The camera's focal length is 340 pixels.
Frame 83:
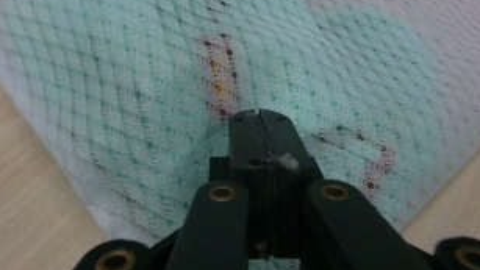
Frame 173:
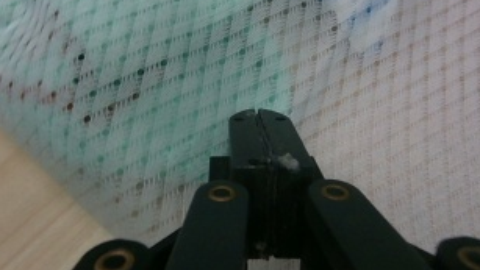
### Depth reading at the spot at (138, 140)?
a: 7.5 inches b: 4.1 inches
b

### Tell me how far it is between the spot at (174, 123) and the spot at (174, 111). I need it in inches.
0.2 inches.

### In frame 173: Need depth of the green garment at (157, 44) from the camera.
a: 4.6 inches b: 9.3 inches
a

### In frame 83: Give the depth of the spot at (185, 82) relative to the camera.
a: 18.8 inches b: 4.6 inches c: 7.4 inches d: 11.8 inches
b

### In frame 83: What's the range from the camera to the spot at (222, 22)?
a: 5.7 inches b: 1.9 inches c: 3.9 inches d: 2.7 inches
a

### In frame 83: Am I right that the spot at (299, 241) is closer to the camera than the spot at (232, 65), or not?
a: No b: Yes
b

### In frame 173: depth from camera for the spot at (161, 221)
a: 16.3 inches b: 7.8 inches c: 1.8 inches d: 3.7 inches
d

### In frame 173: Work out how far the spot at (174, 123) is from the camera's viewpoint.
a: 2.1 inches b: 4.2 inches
b

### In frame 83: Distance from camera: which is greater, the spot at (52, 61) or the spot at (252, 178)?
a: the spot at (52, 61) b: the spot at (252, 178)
a

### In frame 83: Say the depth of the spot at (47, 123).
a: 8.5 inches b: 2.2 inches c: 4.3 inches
c

